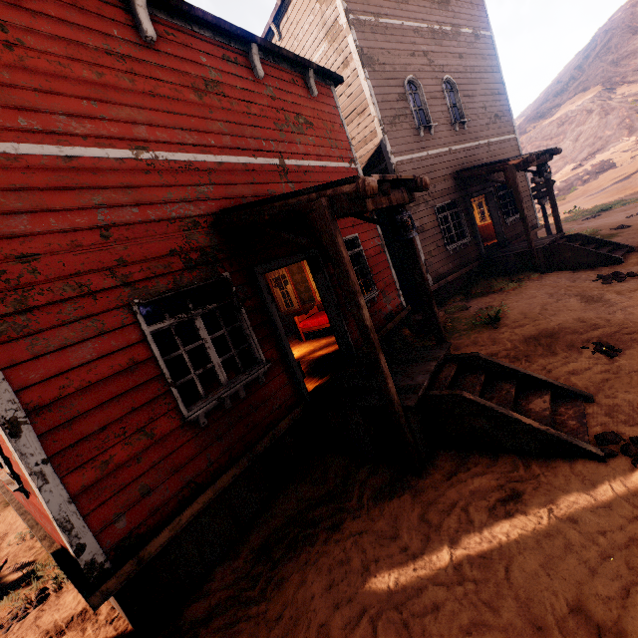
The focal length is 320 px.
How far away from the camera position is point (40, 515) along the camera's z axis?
12.3 ft

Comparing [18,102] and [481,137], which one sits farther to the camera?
[481,137]

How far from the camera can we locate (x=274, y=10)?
10477 millimetres

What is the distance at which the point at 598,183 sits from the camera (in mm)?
30859

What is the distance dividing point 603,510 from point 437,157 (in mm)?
10662

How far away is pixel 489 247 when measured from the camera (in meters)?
13.5

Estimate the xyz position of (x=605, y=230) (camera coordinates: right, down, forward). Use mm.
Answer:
(11925, -3671, 13273)

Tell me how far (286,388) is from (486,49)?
51.5 ft

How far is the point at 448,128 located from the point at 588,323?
27.4 feet

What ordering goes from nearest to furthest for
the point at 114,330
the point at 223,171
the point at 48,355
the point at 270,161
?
the point at 48,355 < the point at 114,330 < the point at 223,171 < the point at 270,161

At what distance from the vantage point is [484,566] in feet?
9.18

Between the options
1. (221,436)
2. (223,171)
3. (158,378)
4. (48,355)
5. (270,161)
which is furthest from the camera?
(270,161)

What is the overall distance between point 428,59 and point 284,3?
16.4ft

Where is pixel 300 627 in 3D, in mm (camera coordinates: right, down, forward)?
(-165, 2760, 2854)

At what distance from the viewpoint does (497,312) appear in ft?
23.3

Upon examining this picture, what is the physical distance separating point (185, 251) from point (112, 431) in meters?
2.25

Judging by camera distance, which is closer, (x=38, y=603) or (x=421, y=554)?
(x=421, y=554)

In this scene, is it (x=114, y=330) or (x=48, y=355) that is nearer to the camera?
(x=48, y=355)

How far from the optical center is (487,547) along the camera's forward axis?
116 inches

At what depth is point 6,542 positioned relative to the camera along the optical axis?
6301 millimetres

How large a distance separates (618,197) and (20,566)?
32318 mm

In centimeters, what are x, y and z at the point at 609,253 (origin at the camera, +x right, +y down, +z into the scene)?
(829, -186, 910)

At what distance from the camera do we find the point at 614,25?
1837 inches
